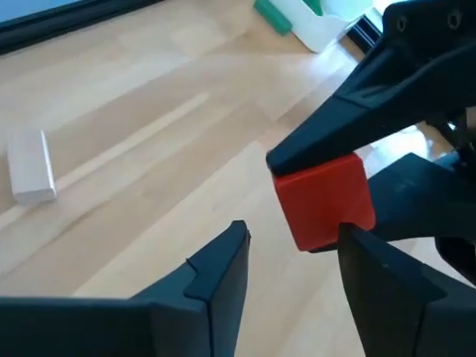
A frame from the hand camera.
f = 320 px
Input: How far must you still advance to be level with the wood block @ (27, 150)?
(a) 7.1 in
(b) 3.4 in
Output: (a) 7.1 in
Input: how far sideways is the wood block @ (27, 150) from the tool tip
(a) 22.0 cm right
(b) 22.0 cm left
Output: (b) 22.0 cm left
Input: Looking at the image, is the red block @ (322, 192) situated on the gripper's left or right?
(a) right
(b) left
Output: (a) right
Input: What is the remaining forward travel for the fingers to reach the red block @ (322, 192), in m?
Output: 0.006 m
